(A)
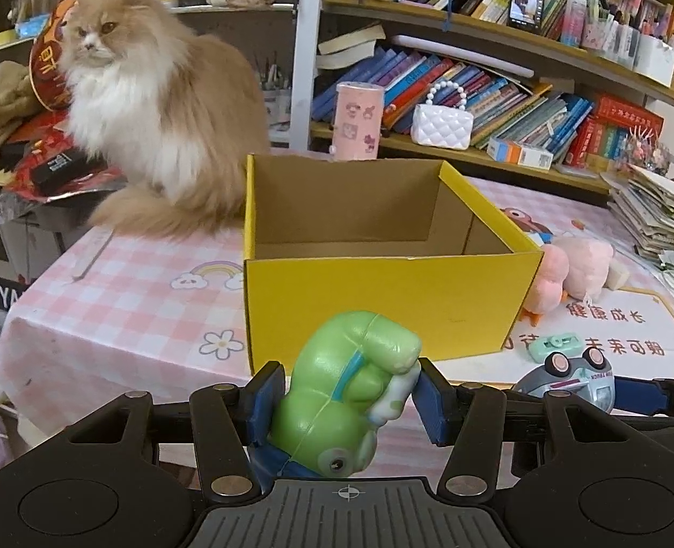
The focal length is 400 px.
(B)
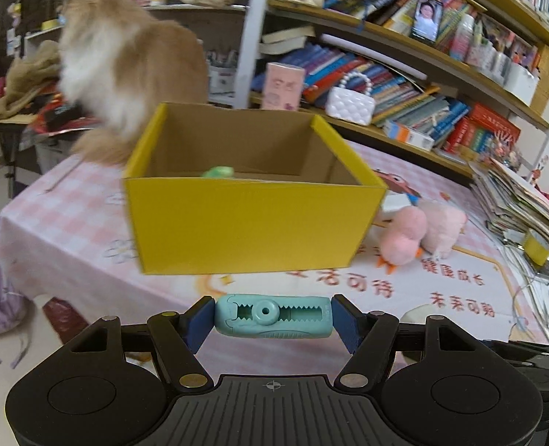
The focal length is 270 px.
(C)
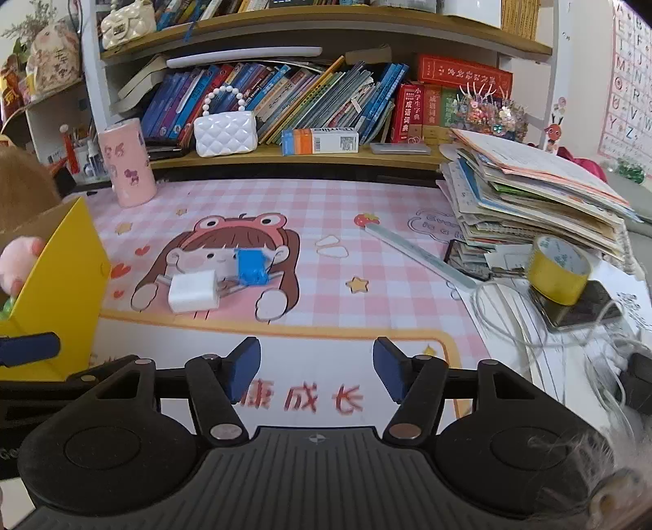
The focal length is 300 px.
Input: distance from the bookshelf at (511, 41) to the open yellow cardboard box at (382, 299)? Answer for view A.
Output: Around 72.7 centimeters, point to point.
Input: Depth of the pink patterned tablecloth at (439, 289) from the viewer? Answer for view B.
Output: 32.3 centimeters, roughly.
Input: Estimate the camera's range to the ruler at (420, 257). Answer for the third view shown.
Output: It's about 35.9 centimeters away.
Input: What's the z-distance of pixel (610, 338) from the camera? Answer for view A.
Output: Roughly 39.7 centimeters.
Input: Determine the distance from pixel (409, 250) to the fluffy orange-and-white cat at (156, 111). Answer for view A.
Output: Close to 36.3 centimeters.
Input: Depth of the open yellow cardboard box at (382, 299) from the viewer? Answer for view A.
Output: Estimated at 29.5 centimeters.
